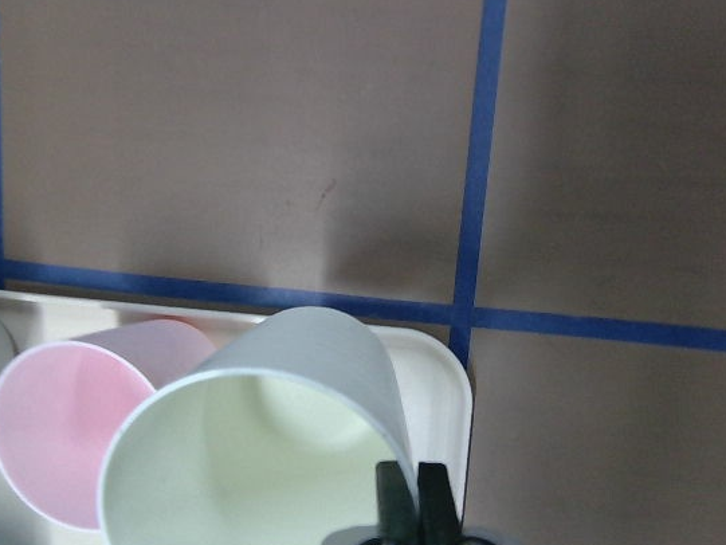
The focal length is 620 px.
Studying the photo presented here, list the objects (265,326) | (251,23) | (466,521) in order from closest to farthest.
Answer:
(265,326) → (251,23) → (466,521)

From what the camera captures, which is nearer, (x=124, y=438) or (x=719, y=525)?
(x=124, y=438)

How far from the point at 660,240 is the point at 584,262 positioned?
0.112 feet

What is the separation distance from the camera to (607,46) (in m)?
0.27

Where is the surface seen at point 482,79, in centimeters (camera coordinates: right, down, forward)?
(5.3, -8.6, 27.6)

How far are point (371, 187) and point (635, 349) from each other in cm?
14.4

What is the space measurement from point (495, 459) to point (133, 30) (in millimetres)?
268

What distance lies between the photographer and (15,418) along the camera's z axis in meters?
0.25

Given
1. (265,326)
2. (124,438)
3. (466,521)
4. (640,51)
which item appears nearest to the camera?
(124,438)

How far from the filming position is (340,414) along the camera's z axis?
22.1cm

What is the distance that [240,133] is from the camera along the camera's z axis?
295 millimetres

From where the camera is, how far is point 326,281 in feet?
0.99

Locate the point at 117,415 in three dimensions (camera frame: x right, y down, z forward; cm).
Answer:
(-11.9, 6.9, 30.3)

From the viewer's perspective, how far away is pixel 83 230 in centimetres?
31.4

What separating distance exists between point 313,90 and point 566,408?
191 mm

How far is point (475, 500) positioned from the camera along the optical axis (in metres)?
0.31

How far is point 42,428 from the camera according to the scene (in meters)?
0.26

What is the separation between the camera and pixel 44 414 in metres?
0.26

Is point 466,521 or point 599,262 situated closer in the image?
point 599,262

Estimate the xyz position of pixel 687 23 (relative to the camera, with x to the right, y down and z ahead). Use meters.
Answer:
(0.137, -0.105, 0.261)

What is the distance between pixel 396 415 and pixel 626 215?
0.568 ft

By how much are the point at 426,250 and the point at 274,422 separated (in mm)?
113

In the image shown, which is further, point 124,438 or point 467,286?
point 467,286
